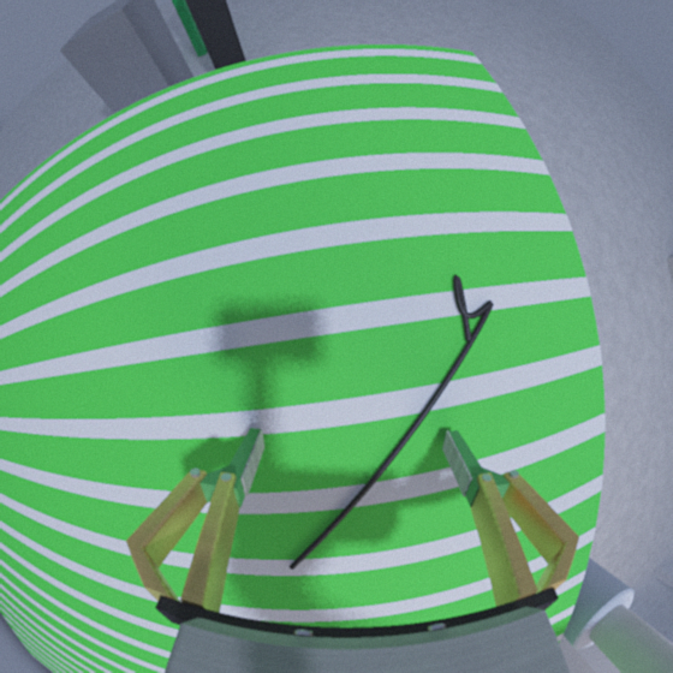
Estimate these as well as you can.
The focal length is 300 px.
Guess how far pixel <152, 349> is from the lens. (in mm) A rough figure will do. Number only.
168

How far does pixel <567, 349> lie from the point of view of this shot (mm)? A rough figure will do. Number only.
159

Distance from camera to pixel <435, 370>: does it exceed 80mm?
Yes

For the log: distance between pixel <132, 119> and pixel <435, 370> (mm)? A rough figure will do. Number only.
361

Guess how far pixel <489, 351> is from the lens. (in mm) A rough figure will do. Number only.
161

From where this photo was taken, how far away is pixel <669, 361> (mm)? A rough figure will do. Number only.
896

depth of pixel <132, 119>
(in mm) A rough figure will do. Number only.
195

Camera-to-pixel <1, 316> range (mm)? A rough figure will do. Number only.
180

